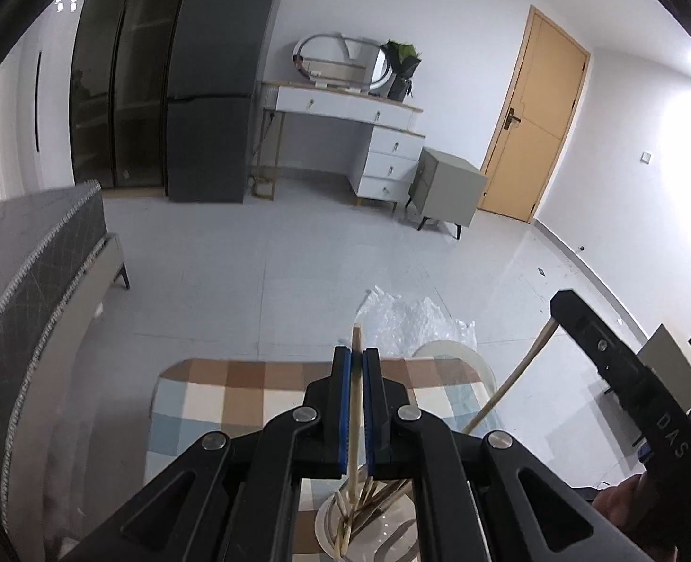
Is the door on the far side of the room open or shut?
The door is shut.
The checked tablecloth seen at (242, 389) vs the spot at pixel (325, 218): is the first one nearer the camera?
yes
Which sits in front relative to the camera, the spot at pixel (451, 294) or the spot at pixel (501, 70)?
the spot at pixel (451, 294)
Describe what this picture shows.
A black gripper holds a thin wooden stick upright above a white container of utensils on a checked surface, in a room with a bed, a white dressing table with a mirror, a grey cabinet and a wooden door.
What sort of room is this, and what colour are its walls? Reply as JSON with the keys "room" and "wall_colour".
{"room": "bedroom", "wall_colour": "white"}
